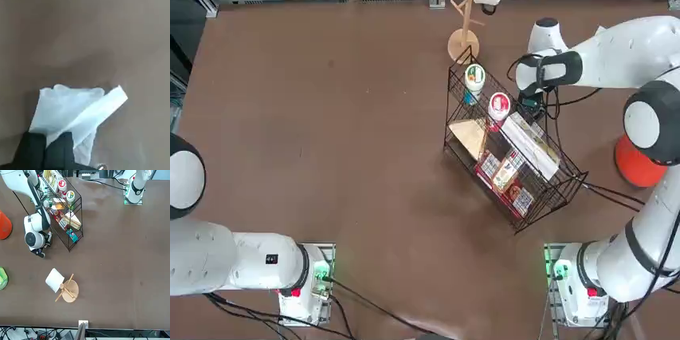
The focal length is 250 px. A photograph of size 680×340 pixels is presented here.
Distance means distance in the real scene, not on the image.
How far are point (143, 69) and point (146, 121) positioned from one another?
0.04 metres

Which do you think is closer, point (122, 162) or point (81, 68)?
point (81, 68)

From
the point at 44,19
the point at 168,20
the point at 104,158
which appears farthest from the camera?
the point at 104,158

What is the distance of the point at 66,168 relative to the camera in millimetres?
110

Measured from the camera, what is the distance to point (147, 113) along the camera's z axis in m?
0.19

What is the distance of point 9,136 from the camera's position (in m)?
0.17

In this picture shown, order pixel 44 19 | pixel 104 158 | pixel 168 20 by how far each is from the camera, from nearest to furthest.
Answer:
pixel 44 19 < pixel 168 20 < pixel 104 158

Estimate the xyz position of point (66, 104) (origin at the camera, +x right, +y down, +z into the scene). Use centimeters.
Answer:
(-1.2, 1.2, 16.3)

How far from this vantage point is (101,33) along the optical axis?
14.7cm

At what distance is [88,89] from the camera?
0.16m

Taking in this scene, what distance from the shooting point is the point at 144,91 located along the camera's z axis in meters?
0.18

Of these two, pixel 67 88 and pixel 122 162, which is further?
pixel 122 162

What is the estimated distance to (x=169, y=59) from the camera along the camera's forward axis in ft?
0.56

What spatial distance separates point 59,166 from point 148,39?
0.306 ft

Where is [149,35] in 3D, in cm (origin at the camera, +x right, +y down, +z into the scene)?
(3.9, -3.1, 15.6)

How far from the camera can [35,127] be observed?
158mm

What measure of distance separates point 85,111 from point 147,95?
0.05 m

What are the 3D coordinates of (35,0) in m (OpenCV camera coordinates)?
(-0.026, -0.045, 0.127)

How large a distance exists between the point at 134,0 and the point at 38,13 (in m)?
0.06

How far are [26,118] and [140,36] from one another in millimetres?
90

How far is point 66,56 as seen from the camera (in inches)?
5.84

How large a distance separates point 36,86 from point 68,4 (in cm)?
5.3

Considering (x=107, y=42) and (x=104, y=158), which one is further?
(x=104, y=158)
